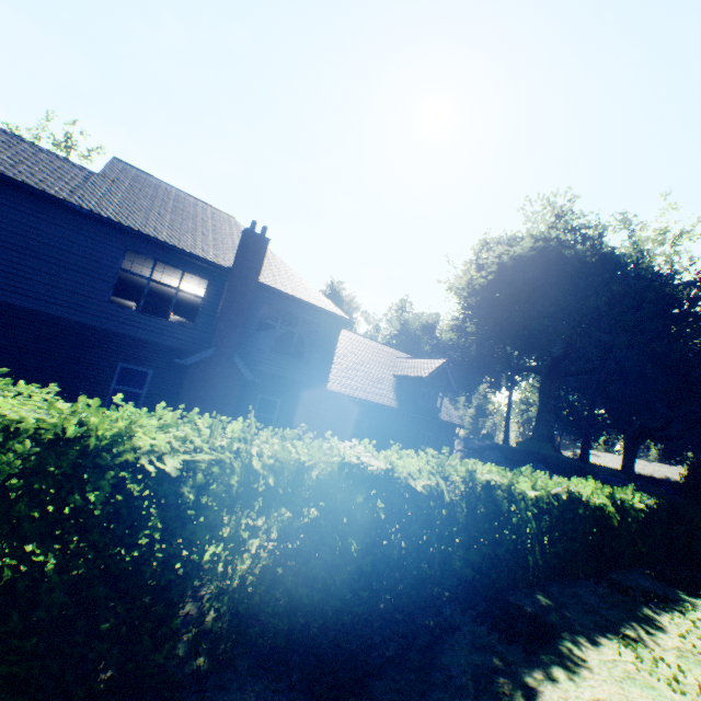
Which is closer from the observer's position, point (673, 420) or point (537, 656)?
point (537, 656)

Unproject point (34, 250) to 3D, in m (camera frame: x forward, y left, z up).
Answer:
(10.44, 9.41, 2.98)

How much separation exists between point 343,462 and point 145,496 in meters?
2.52

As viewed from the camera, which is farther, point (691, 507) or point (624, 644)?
point (691, 507)

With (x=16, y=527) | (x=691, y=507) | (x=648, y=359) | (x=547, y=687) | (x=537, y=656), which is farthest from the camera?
(x=648, y=359)

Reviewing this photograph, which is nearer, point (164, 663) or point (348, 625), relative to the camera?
point (164, 663)

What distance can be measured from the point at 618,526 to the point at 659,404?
46.4m

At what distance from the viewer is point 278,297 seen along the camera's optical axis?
15.0m

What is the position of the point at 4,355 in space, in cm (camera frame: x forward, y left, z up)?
(1007, 993, -14)

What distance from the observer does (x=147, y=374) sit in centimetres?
1235

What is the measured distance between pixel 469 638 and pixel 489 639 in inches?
14.1

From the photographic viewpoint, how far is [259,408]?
580 inches

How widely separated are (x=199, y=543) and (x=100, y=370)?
9.71 meters

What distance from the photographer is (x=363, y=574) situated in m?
5.05

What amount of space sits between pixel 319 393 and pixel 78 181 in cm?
1187

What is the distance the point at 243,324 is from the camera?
13.5 meters

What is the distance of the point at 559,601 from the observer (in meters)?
7.41

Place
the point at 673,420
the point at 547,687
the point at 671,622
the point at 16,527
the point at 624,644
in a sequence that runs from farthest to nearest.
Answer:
the point at 673,420 → the point at 671,622 → the point at 624,644 → the point at 547,687 → the point at 16,527

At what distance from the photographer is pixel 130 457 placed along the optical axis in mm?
3785

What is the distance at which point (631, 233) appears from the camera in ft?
134

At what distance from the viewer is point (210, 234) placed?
1511 cm

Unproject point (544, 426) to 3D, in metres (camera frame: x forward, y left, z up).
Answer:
(43.88, -24.34, -9.53)

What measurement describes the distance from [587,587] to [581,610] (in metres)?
1.91
